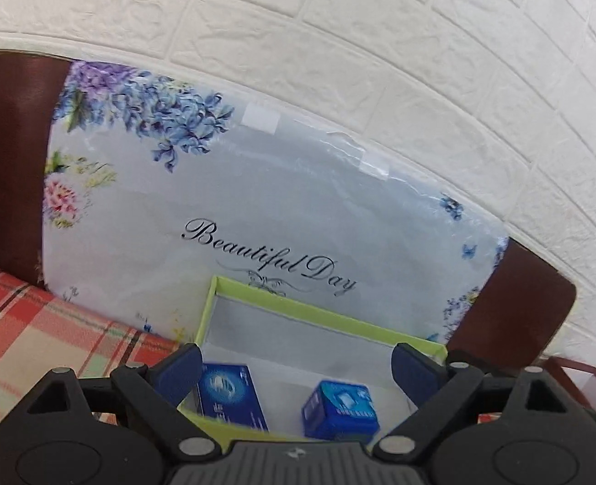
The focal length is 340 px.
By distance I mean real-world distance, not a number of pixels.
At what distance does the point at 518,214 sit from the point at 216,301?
36.3cm

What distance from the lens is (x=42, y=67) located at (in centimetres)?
22.8

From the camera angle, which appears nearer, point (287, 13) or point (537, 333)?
point (287, 13)

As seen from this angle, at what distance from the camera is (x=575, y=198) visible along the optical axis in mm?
344

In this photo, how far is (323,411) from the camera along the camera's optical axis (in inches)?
10.84

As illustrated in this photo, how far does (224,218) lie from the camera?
30.0cm

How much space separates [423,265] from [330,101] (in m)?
0.188

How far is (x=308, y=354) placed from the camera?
36.3 cm

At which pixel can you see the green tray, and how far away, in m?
(300, 309), 0.340 m

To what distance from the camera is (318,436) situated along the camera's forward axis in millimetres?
274

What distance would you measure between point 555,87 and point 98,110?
48.4 centimetres

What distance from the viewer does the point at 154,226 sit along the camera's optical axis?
0.298m

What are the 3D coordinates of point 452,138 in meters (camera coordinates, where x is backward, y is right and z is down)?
(-0.309, 0.156, -0.108)

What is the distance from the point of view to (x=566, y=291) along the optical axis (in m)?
0.379

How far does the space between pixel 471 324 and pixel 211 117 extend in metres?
0.374

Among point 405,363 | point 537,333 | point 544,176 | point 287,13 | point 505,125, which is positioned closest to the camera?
point 405,363

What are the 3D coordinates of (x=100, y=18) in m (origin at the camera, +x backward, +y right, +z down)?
(-0.233, -0.188, -0.220)

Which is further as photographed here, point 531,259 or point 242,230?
point 531,259
